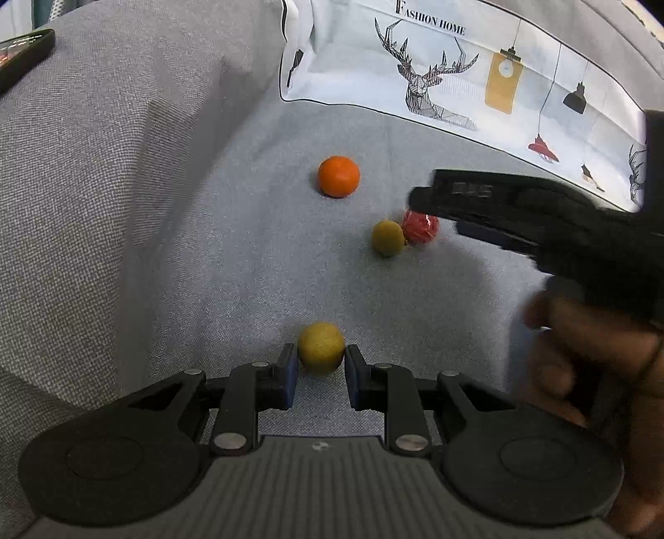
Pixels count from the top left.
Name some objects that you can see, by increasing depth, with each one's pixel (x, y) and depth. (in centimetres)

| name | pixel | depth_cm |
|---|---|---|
| red round fruit | [417, 227] | 23.9 |
| orange fruit | [339, 176] | 25.2 |

